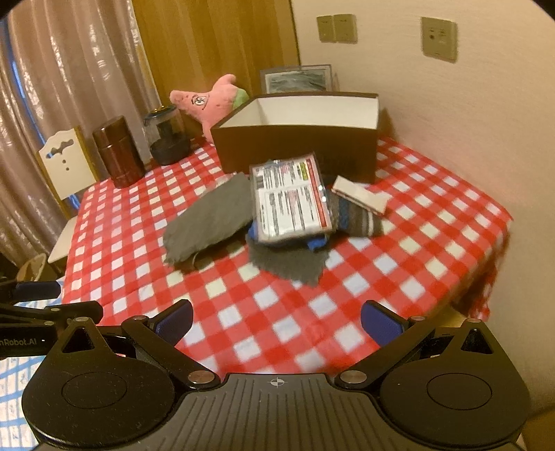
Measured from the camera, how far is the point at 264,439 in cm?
3.8

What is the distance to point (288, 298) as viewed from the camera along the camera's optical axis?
1.095 ft

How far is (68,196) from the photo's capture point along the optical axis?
119.2cm

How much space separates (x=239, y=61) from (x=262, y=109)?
21.8 cm

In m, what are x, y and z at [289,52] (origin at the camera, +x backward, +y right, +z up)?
(-0.736, 0.040, 0.655)

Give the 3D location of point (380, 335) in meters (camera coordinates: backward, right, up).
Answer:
(-0.108, 0.048, -0.044)

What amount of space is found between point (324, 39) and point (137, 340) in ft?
2.792

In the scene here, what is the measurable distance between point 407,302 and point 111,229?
23.59 inches

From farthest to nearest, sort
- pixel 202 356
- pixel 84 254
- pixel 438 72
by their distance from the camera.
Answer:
pixel 84 254, pixel 438 72, pixel 202 356

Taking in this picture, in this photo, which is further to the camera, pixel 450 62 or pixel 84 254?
pixel 84 254

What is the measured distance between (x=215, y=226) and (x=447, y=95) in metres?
0.522

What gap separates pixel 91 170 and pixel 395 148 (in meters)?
1.479

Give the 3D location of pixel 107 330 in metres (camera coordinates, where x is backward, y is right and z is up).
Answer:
(-0.078, -0.064, -0.034)

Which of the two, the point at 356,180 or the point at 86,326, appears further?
the point at 356,180

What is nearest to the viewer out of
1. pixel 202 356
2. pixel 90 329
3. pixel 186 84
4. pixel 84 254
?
pixel 90 329

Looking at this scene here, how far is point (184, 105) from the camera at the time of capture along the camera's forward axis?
2.157 ft

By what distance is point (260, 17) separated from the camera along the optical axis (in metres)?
0.608

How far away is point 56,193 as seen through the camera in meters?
1.157

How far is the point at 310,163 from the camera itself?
405mm

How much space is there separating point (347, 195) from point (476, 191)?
0.983 feet

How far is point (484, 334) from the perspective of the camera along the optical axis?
64mm

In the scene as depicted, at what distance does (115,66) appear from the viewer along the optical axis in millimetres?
1012

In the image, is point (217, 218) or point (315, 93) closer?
point (217, 218)
